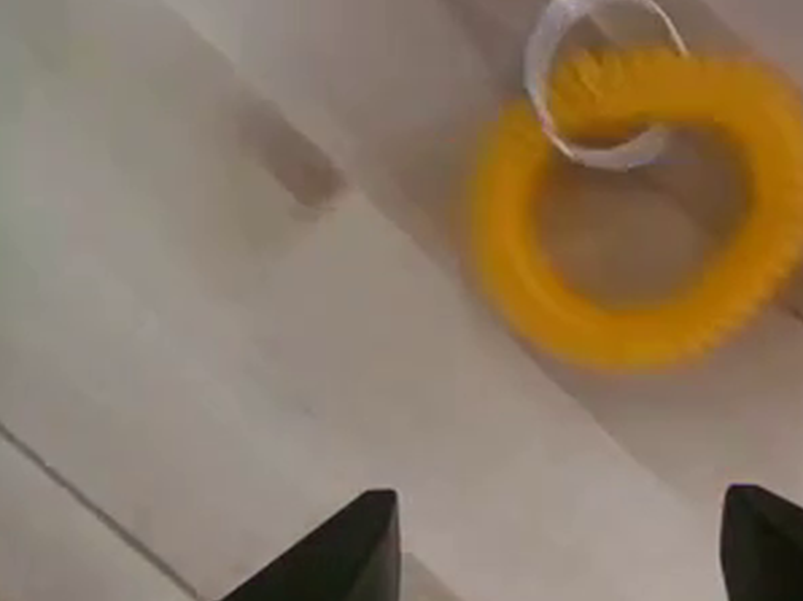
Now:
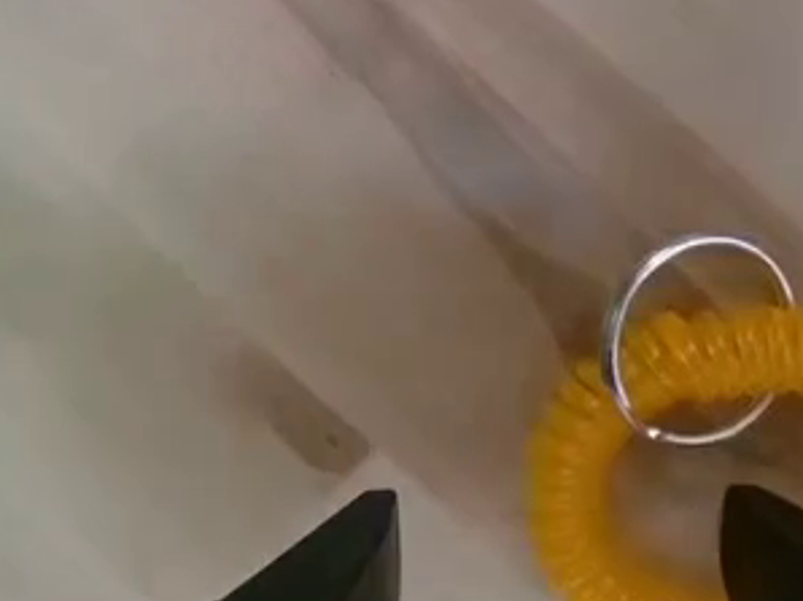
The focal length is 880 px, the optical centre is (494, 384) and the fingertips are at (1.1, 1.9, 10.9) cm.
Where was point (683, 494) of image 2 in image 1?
[596, 222]
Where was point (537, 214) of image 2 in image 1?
out of view
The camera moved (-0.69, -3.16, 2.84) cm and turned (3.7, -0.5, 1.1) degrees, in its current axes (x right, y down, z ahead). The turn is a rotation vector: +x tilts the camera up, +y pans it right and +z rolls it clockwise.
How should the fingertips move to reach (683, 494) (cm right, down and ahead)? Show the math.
Same point in image 1: (596, 222)
Lens distortion: small
With the camera's turn undone = (596, 222) rotated by (-3.7, 0.5, -1.1) degrees = (600, 278)
Shift in y = 278 − 494 = -216 px
Pixels from centre = 278 − 384 = -106 px
Depth = (focal length × move down − pixels from centre × move ahead) / shift = (880 × (-3.16) − (-106) × 2.84) / (-216) = (-2780.8 − (-301.04)) / (-216) = -2479.76 / (-216) = 11.5 cm
Right of the camera = (x − centre x) × depth / focal length = (683 − 494) × 11.5 / 880 = 2.5 cm
Down from the camera = (y − centre y) × depth / focal length = (494 − 384) × 11.5 / 880 = 1.4 cm
Offset = (right, down, depth) − fingertips = (2.5, 1.4, 11.5) − (1.1, 1.9, 10.9) = (1.4, -0.5, 0.6) cm
Between the fingers? maybe
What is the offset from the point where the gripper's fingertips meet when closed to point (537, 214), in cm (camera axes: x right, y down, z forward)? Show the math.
Same point in image 1: out of view, so can't triangulate
Depth ≈ 10.6 cm
Right of the camera = (x − centre x) × depth / focal length = (537 − 494) × 10.6 / 880 = 0.5 cm
Down from the camera = (y − centre y) × depth / focal length = (214 − 384) × 10.6 / 880 = -2.0 cm
Offset = (right, down, depth) − fingertips = (0.5, -2.0, 10.6) − (1.1, 1.9, 10.9) = (-0.6, -3.9, -0.3) cm
Between the fingers? no
